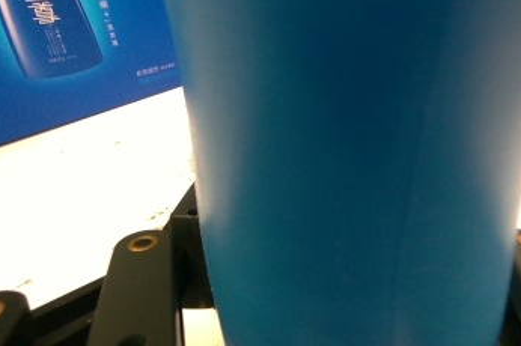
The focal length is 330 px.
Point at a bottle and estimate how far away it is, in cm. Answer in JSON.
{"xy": [45, 24], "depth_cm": 27.9}
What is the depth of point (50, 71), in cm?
29.2
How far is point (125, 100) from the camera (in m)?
0.352
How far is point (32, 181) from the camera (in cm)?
23.3
